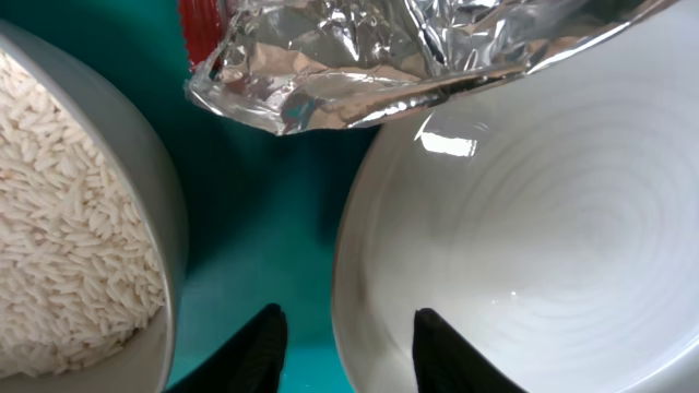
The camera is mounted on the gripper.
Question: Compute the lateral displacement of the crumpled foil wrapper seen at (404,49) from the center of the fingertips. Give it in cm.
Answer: Right by 1.3 centimeters

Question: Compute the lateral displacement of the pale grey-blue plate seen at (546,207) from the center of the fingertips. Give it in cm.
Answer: Right by 6.9 centimeters

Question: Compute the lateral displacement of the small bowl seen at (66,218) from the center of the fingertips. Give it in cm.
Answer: Left by 7.8 centimeters

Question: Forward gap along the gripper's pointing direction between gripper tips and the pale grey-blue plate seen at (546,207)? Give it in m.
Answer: Roughly 0.037 meters

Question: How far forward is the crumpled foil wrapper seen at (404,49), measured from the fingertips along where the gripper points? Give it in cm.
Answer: Roughly 1.2 centimeters

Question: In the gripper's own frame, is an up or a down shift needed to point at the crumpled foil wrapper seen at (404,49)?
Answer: Up

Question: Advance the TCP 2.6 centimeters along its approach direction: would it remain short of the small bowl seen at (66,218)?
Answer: No

